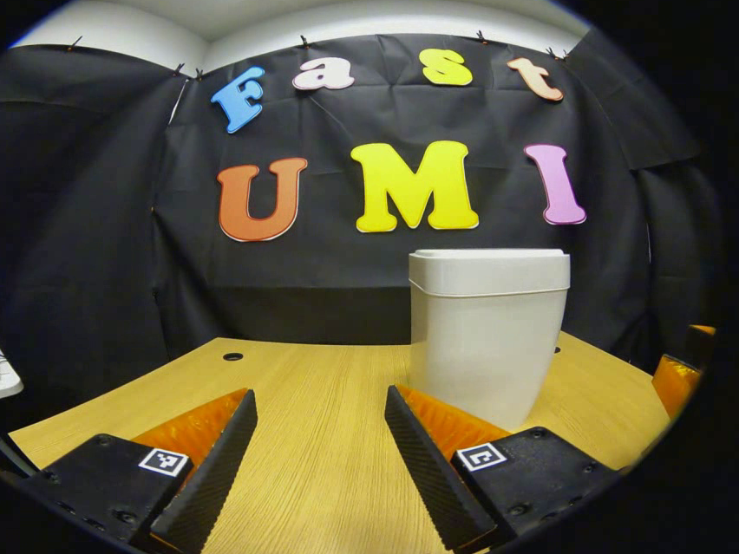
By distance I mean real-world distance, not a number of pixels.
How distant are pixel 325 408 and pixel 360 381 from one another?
119 millimetres

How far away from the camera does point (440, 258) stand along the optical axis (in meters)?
0.262

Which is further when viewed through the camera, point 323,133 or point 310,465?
point 323,133

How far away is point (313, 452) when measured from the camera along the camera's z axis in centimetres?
28.0

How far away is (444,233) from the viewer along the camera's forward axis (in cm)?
71.4

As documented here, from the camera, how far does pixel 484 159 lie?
0.703m

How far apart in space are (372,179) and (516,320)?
58.6cm

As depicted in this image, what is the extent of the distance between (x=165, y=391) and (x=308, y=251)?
522 mm

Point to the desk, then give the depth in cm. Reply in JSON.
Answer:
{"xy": [308, 375], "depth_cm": 52.5}

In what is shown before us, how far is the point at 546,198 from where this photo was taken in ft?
2.180

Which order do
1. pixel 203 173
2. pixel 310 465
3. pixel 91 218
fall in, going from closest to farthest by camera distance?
1. pixel 310 465
2. pixel 91 218
3. pixel 203 173

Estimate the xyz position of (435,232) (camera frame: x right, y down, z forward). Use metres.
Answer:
(0.178, -0.131, 0.714)

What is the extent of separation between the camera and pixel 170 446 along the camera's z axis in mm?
65

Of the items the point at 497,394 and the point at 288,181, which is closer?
the point at 497,394

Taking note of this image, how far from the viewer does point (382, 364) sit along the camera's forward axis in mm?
596

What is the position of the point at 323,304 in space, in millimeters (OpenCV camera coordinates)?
(-122, 84, 725)

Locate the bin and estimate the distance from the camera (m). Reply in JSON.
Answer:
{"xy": [486, 332], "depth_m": 0.263}

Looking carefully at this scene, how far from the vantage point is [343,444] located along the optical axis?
302mm

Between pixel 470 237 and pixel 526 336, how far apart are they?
0.497 metres
